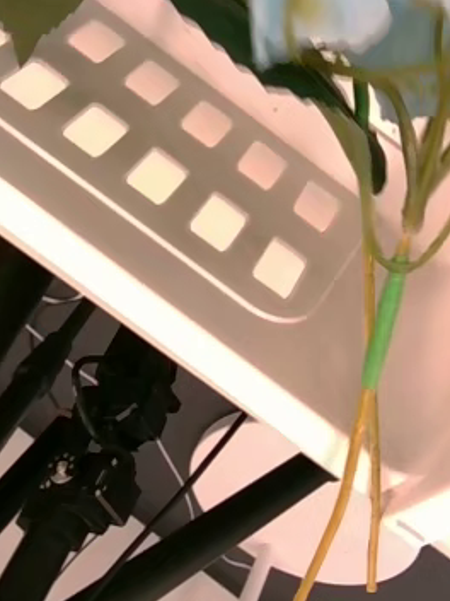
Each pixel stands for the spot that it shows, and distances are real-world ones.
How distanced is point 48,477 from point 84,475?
0.083 ft

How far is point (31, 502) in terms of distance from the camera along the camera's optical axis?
0.413 meters

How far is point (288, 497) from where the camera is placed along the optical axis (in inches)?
24.34

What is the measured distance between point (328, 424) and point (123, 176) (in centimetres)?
10.0

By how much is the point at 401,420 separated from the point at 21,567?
0.283 meters

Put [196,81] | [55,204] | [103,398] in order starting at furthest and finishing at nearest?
[103,398], [196,81], [55,204]

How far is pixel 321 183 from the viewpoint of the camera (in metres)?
0.261

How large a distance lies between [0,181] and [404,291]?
146 mm

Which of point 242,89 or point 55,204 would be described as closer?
point 55,204

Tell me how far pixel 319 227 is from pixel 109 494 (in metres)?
0.247

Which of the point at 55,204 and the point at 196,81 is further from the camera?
the point at 196,81

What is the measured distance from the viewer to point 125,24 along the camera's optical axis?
0.838ft

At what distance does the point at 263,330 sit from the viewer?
20.9 cm

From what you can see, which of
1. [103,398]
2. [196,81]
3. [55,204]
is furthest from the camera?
[103,398]

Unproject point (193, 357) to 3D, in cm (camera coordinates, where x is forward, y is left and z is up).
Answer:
(20.6, 1.0, -1.8)

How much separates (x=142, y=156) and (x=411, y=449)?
127 mm

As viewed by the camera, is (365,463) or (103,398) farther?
(103,398)

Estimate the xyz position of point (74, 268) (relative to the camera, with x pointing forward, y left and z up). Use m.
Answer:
(0.202, 0.046, 0.010)

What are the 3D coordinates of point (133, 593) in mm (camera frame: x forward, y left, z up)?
(524, 73, -237)

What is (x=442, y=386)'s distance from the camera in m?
0.223

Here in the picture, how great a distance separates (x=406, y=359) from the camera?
0.231 metres

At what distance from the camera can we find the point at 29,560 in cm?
39.3

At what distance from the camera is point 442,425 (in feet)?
0.691
